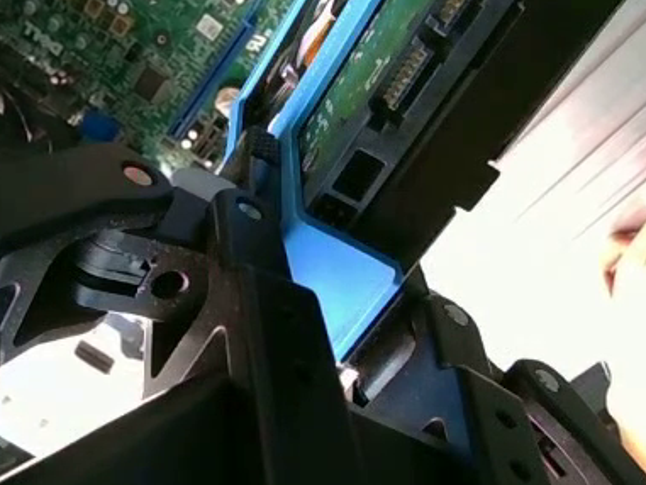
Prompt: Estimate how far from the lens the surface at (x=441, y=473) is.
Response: About 9.1 cm

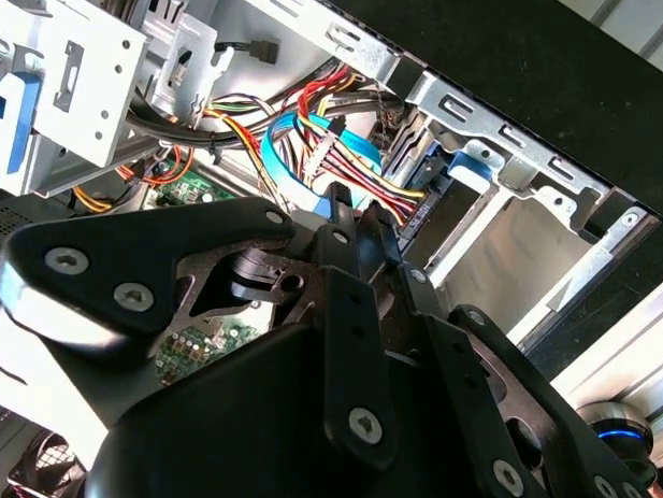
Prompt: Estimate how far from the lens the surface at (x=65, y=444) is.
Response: About 34.7 cm

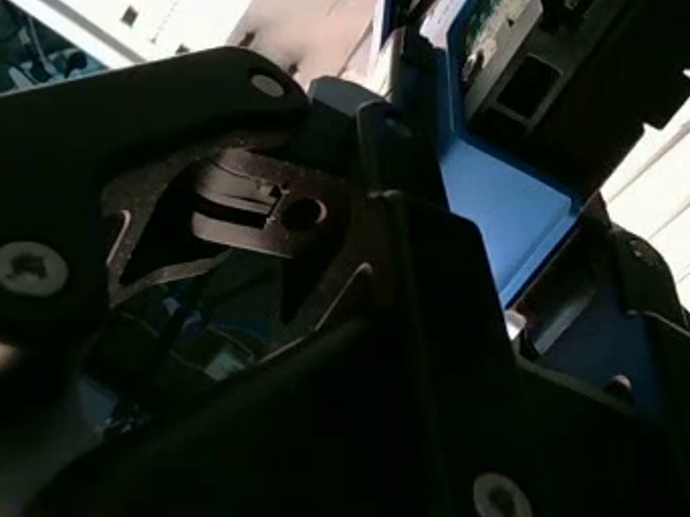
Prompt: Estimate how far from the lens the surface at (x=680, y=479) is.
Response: About 8.6 cm

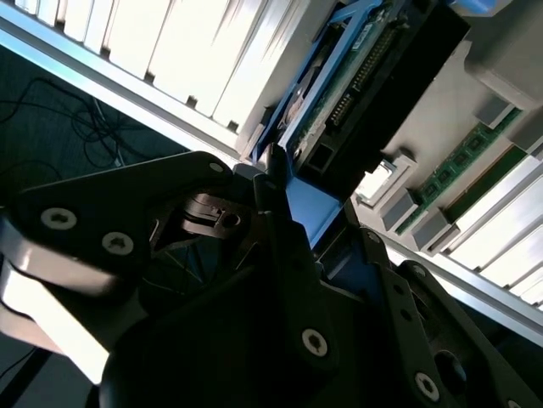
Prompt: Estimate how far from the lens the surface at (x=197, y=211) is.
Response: About 10.6 cm

